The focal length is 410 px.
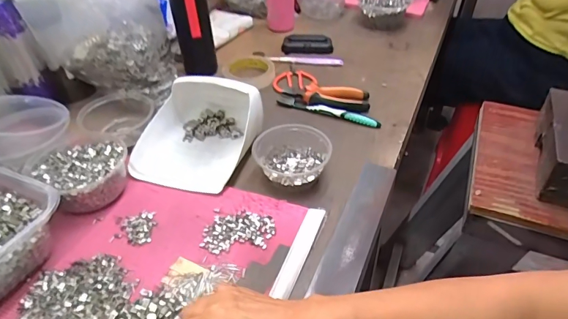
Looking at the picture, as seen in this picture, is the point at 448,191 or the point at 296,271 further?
the point at 448,191

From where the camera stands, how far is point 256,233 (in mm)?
503

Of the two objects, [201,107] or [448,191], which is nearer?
[201,107]

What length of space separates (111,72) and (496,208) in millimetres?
623

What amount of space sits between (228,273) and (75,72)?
0.440m

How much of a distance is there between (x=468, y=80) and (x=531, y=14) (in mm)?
263

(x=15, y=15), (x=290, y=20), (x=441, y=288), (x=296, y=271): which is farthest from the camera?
(x=290, y=20)

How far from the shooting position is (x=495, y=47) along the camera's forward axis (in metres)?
1.215

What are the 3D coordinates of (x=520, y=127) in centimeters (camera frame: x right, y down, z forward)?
(43.7, -5.9, 72.2)

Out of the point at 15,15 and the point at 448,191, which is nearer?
the point at 15,15

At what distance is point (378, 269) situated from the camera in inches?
50.27

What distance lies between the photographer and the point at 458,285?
0.376m

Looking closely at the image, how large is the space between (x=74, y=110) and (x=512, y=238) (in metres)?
0.756

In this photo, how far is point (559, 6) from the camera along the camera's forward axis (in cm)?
101.2

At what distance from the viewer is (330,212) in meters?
0.545

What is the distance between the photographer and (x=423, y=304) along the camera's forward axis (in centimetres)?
36.1

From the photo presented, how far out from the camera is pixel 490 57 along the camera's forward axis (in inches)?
48.30

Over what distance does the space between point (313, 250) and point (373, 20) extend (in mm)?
671

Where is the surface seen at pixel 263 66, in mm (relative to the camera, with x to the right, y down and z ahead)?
(-39, -185, 826)

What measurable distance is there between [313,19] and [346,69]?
26.2 centimetres

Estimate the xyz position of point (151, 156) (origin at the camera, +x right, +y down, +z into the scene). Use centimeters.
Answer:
(-19.2, -0.4, 61.8)

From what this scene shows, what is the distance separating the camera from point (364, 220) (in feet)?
1.696

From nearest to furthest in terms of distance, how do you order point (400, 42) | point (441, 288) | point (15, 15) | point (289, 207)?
point (441, 288), point (289, 207), point (15, 15), point (400, 42)
